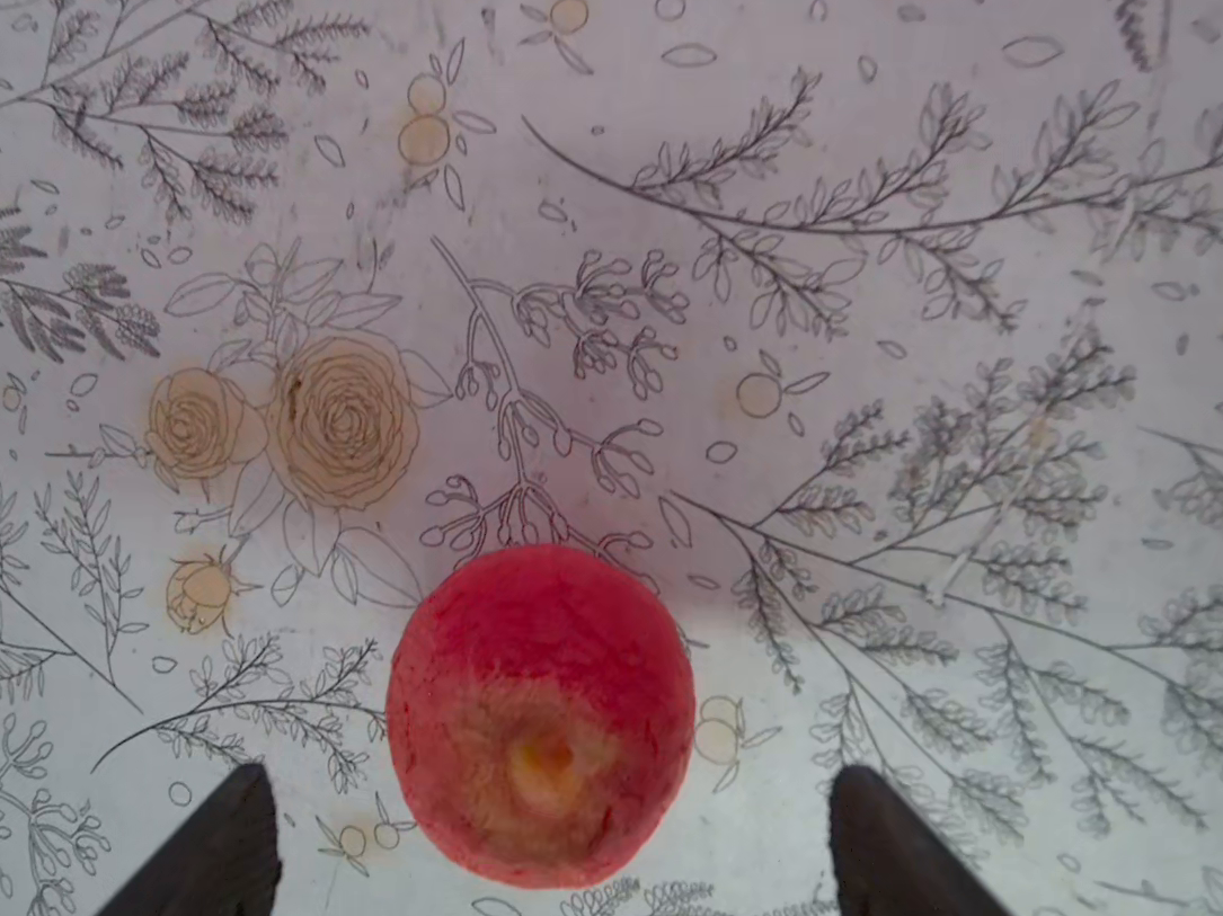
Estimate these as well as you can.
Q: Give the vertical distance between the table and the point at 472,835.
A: 42 millimetres.
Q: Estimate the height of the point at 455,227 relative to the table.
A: 0 millimetres.
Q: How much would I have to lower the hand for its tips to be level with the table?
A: 74 millimetres.
